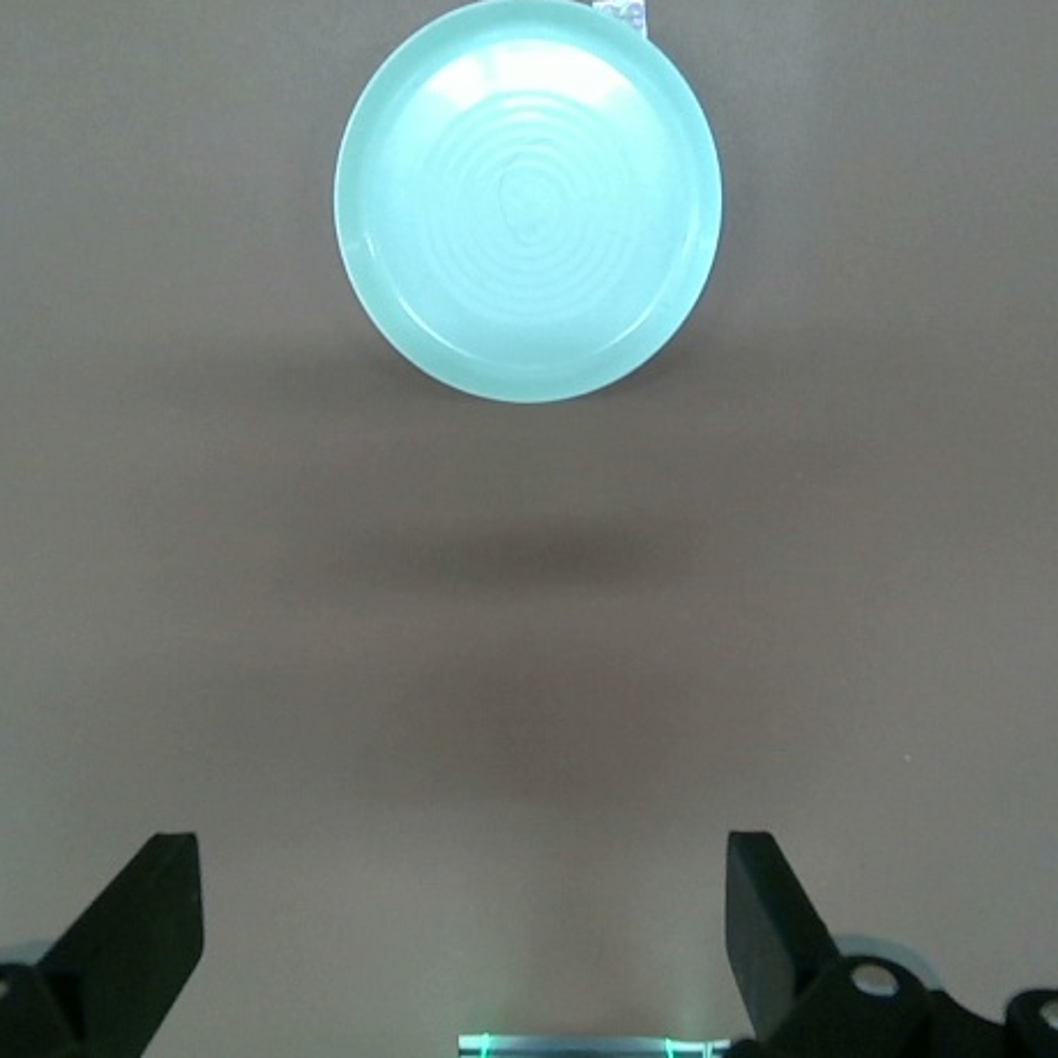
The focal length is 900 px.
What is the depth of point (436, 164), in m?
0.43
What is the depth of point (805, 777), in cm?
54.8
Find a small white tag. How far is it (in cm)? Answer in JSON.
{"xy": [621, 8], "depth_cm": 40.7}
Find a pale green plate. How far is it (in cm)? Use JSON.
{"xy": [529, 201], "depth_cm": 43.5}
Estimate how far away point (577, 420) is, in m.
0.47
